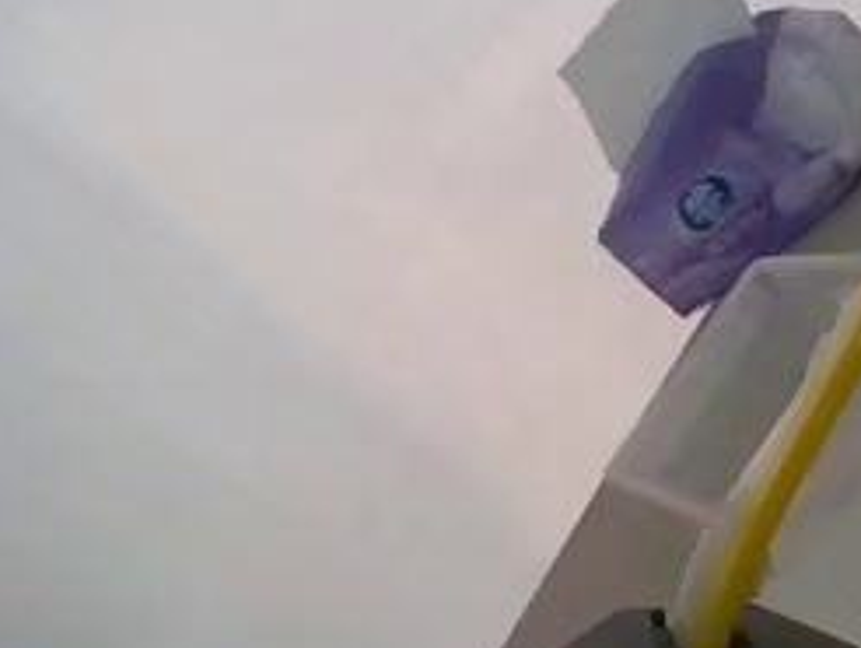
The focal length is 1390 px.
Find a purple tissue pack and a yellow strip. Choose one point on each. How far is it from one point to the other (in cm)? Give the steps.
Purple tissue pack: at (761, 134), depth ≈ 60.4 cm
Yellow strip: at (733, 555), depth ≈ 9.5 cm
Offset across the image ≈ 19.1 cm
Depth offset = 60.4 − 9.5 = 50.9 cm
Total distance = √(offset across the image² + depth offset²) = √(19.1² + 50.9²) = 54.4 cm
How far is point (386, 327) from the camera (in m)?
0.839
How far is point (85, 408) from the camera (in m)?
0.793
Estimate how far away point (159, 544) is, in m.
0.818
